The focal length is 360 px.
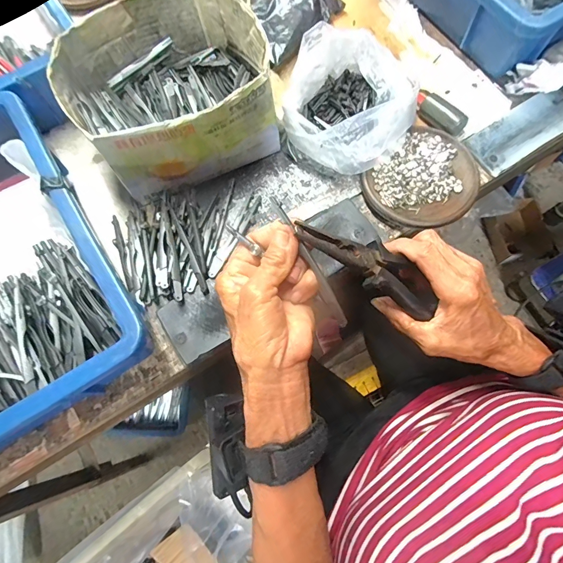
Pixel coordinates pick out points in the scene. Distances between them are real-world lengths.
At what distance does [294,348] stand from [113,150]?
22.4cm

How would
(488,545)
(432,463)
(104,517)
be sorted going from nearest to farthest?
(488,545) → (432,463) → (104,517)

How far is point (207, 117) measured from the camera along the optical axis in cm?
29.8

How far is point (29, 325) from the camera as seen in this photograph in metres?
0.291

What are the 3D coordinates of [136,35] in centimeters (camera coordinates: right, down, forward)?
(-14.3, -24.2, 36.5)

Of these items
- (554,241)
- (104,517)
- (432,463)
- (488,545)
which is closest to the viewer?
(488,545)

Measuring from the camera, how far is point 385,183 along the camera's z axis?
36.0cm

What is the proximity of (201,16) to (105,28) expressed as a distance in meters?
0.091

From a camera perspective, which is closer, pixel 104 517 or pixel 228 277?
pixel 228 277

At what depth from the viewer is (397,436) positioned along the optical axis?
1.073 ft

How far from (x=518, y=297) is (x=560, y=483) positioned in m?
0.868

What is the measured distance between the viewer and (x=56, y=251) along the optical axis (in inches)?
11.17

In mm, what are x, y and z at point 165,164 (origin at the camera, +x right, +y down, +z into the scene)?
(-107, -108, 337)

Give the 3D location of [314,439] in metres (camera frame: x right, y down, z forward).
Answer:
(0.023, 0.108, 0.239)

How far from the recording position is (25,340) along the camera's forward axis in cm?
28.8

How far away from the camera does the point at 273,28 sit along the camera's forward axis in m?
0.432

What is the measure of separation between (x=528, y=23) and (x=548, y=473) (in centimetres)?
38.4

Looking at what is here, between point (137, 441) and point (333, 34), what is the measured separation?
90.8 cm

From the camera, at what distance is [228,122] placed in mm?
314

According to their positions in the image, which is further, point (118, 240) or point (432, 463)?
point (118, 240)

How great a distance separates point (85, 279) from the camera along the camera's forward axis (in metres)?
0.291

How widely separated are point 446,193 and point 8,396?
1.404 ft

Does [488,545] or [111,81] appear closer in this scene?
[488,545]
